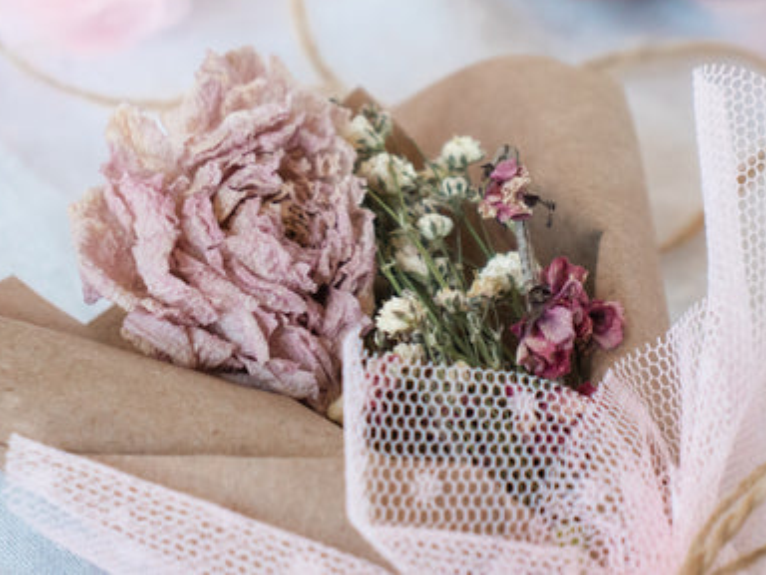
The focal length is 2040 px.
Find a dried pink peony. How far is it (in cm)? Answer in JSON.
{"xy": [232, 232], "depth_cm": 33.4}
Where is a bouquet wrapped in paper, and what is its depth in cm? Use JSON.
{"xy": [395, 374], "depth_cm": 31.7}
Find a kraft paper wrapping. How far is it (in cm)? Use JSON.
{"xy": [240, 424], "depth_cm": 32.3}
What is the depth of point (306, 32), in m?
0.487
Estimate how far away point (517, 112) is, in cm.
38.7
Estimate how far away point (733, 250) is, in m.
0.331
